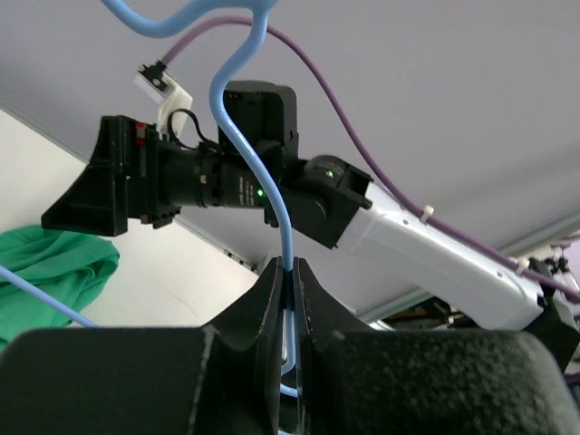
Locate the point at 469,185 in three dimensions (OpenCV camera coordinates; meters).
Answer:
(0.302, -0.064, 0.601)

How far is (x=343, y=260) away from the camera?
762 millimetres

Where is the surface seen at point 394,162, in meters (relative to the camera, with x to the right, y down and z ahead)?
(0.170, -0.100, 0.588)

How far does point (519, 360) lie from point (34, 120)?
2.349 feet

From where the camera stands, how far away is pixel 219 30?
1.615 ft

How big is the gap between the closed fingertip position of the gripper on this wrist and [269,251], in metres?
0.616

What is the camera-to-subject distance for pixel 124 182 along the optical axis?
30.4 cm

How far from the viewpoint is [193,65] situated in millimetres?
527

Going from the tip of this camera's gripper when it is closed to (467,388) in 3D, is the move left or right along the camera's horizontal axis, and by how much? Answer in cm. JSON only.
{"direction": "right", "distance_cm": 1.7}

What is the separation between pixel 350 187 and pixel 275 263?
21.1cm

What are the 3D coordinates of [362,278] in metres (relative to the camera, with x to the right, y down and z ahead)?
(0.158, 0.124, 0.794)

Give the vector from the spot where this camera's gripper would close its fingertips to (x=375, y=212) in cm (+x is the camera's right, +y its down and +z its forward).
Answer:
(7.4, -2.6, 15.8)

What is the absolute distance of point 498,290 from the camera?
31.1cm

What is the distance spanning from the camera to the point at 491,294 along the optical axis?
1.031 feet

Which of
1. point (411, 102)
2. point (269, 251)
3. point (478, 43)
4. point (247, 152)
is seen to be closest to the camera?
point (247, 152)

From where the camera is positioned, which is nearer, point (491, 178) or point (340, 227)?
point (340, 227)

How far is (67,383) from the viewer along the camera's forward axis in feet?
0.100

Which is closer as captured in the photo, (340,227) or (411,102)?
(340,227)

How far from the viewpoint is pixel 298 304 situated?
0.095 m

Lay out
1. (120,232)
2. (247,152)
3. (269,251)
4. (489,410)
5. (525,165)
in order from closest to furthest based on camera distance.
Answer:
(489,410)
(247,152)
(120,232)
(525,165)
(269,251)

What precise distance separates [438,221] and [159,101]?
291 millimetres

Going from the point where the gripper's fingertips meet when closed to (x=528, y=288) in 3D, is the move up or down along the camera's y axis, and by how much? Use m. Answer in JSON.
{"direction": "down", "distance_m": 0.041}

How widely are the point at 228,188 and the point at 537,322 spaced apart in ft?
0.973

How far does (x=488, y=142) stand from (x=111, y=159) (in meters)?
0.526

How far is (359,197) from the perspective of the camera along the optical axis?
31.2 centimetres

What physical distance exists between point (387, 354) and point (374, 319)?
86.9cm

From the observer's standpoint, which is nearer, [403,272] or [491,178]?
[403,272]
